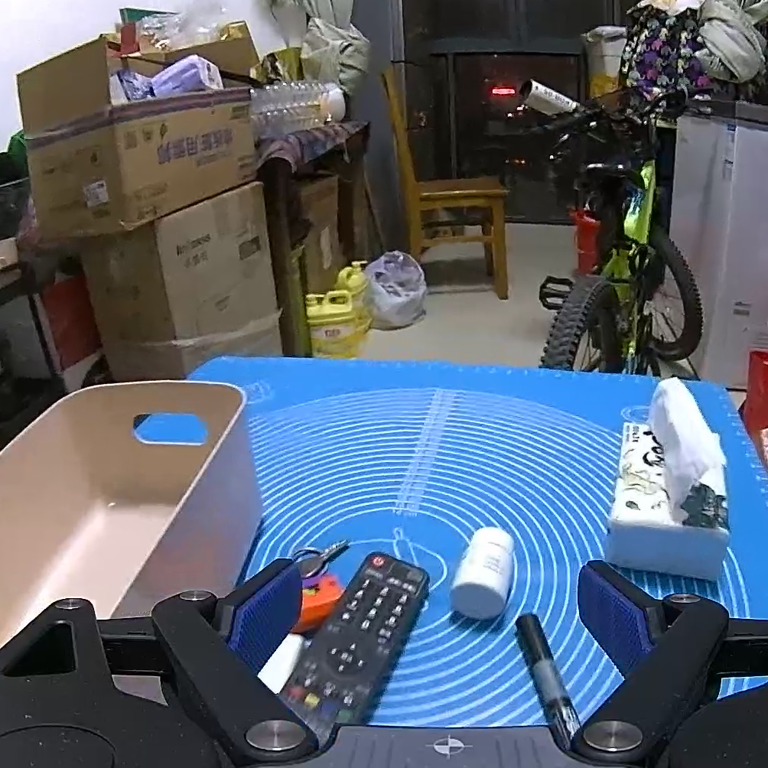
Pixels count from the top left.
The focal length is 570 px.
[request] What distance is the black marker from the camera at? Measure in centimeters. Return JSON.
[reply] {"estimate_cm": 33.2}
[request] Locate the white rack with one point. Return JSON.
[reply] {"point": null}
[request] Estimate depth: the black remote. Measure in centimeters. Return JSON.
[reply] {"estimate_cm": 35.5}
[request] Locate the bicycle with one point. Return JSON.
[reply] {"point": [626, 268]}
